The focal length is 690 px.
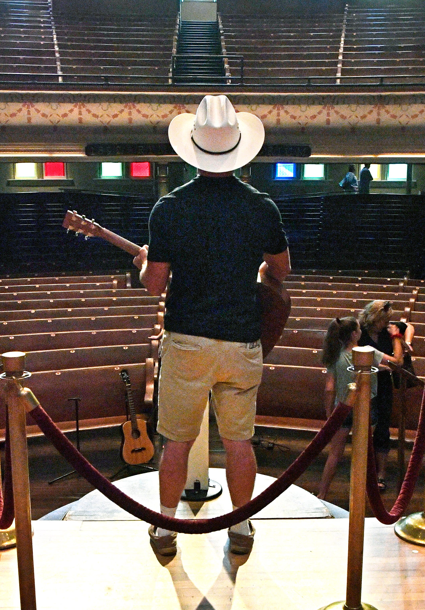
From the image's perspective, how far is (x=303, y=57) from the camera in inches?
575

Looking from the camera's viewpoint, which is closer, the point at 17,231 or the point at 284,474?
the point at 284,474

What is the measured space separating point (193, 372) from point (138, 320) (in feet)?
17.5

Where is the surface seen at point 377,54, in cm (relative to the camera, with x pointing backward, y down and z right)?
(-1449, -523, 345)

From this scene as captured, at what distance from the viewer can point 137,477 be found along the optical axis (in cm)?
387

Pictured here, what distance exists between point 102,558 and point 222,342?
41.5 inches

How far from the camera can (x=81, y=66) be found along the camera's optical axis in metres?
14.2

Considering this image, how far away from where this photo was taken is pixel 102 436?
646cm

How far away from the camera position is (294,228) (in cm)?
1643

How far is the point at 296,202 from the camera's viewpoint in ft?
56.8

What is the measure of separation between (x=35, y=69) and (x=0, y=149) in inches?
106

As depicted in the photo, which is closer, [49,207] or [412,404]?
[412,404]

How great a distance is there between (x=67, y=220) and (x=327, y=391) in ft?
6.88

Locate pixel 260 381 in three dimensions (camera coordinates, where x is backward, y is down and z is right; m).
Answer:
(-2.47, 0.27, 0.17)

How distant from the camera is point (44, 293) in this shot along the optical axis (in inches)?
379

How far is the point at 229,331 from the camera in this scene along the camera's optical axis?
2495 mm

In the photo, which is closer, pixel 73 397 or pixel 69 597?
pixel 69 597

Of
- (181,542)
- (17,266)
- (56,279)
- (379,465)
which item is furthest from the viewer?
(17,266)

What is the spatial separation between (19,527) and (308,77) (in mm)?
12469

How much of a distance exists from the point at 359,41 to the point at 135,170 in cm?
664

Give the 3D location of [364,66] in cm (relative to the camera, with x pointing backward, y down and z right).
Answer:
(-1413, -485, 310)

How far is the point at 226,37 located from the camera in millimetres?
15722

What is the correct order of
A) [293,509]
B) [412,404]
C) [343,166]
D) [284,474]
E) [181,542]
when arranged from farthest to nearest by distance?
[343,166], [412,404], [293,509], [181,542], [284,474]
